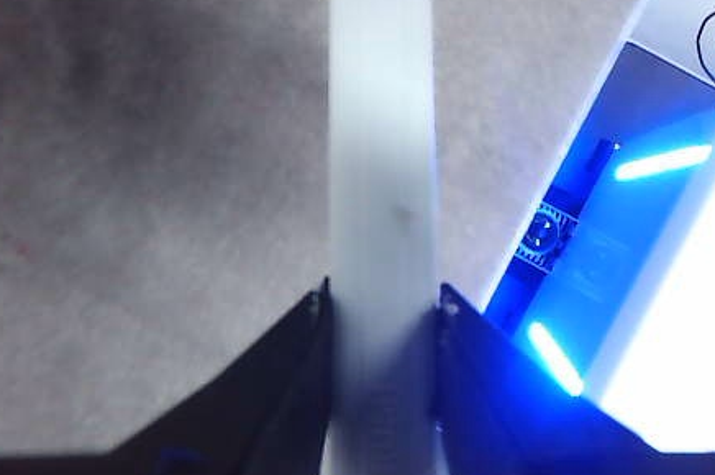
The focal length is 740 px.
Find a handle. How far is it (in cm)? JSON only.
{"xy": [381, 177], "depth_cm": 11.6}
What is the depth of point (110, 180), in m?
0.253
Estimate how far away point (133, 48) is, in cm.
25.4
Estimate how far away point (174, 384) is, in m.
0.252
